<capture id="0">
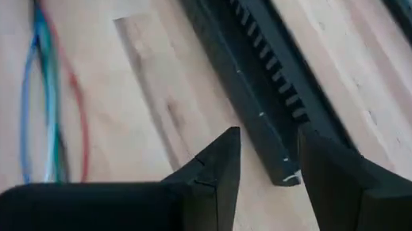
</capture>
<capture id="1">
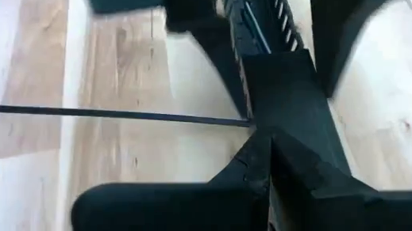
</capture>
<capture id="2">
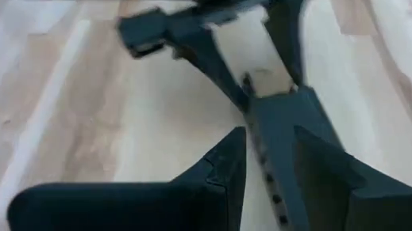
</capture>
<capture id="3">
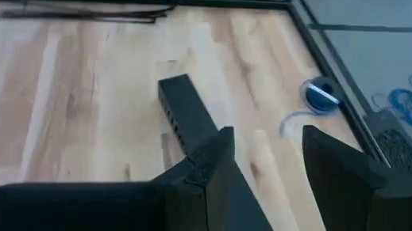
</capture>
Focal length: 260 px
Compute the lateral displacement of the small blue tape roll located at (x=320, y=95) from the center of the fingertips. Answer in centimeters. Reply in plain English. 14.0 cm right.
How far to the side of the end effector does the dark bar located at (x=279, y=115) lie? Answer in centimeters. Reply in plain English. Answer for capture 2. Should be 1.6 cm right.
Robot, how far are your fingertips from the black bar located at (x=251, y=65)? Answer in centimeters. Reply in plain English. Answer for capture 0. Roughly 16.9 cm.
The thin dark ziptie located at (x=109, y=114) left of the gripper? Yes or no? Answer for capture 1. yes
